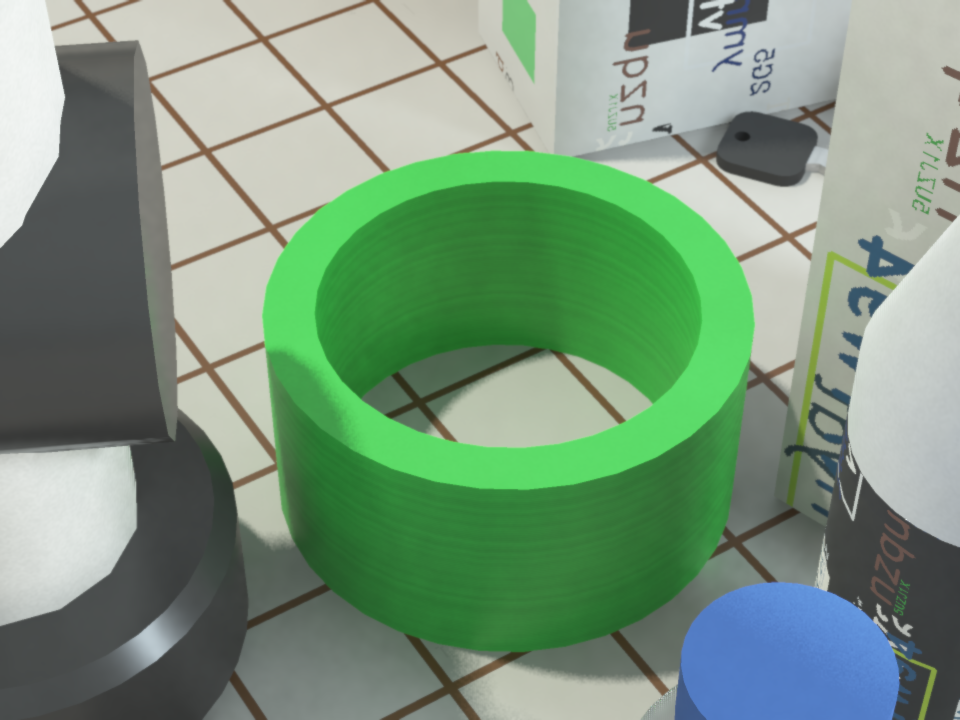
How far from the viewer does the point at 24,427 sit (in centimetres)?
31.6

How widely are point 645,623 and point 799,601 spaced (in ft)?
0.38

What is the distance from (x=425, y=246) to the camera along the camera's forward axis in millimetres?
432

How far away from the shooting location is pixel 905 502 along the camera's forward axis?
304 mm

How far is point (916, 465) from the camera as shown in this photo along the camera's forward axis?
11.72 inches

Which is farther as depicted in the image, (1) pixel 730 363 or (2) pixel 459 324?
(2) pixel 459 324

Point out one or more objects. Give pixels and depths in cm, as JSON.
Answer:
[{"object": "key", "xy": [770, 149], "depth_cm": 50.3}]

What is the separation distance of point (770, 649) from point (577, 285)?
0.557 feet

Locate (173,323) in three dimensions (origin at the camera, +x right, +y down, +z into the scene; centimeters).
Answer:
(-5.4, -0.6, 36.0)

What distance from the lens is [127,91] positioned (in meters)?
0.31

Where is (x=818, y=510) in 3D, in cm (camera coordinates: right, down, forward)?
(7.0, 3.1, 41.8)

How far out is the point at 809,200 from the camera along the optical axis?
0.49m

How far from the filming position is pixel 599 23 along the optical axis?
47.9 cm

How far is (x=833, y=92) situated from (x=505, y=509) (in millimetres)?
200

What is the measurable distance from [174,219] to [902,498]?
23.7 centimetres

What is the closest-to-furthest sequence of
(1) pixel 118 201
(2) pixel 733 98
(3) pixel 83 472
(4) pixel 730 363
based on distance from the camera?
(1) pixel 118 201 < (3) pixel 83 472 < (4) pixel 730 363 < (2) pixel 733 98

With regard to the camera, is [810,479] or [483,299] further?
[483,299]

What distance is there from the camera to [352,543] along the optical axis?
391 mm
